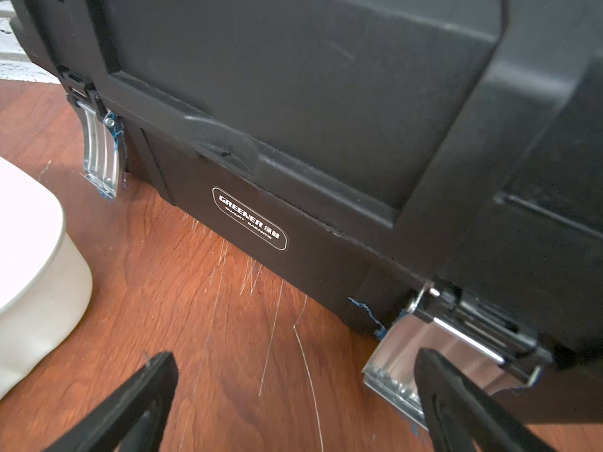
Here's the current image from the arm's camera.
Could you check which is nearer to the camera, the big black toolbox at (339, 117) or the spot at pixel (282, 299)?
the big black toolbox at (339, 117)
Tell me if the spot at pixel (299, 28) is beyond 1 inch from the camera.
yes
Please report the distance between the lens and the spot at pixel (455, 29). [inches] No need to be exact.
2 inches
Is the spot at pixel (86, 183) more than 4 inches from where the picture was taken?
yes
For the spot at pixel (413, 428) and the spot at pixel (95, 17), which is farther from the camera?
the spot at pixel (413, 428)
